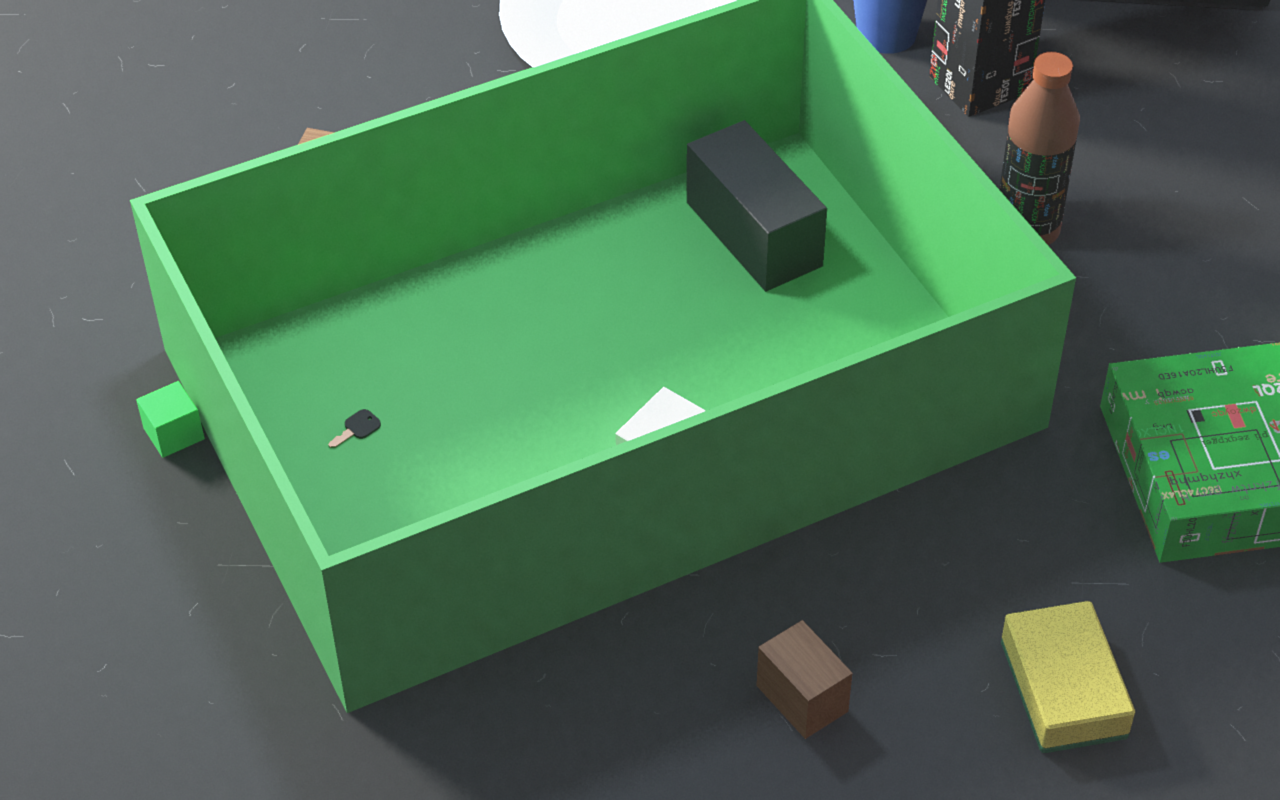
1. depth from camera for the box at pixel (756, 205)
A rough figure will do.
194 centimetres
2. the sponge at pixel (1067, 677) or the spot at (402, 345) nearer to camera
the sponge at pixel (1067, 677)
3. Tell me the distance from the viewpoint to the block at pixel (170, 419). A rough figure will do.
184 centimetres
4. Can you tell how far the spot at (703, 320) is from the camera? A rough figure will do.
195 centimetres
